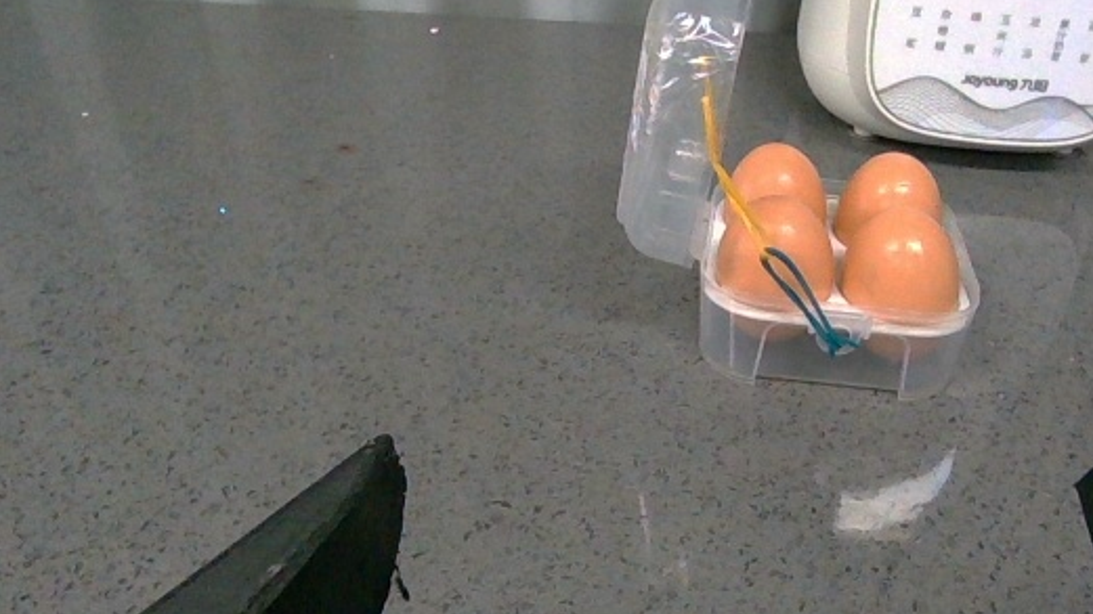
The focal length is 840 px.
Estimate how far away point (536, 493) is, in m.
0.260
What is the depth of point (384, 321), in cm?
33.5
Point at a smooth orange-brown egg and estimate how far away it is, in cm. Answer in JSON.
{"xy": [894, 177], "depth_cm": 33.0}
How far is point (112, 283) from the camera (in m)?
0.350
